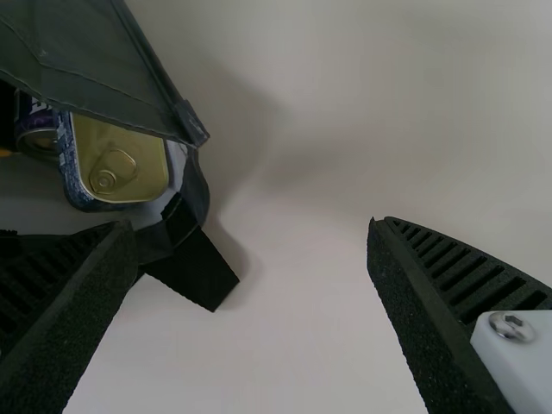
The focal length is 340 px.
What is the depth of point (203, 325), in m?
0.22
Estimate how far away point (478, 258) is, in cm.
8.3
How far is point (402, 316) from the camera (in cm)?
8.7
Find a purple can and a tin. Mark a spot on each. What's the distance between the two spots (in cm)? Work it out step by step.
Purple can: pixel (33, 116), depth ≈ 22.9 cm
Tin: pixel (114, 168), depth ≈ 21.2 cm
Difference in the image plane ≈ 7.5 cm
Depth difference = 22.9 - 21.2 = 1.7 cm
Distance = sqrt(difference in the image plane^2 + depth difference^2) = sqrt(7.5^2 + 1.7^2) = 7.7 cm
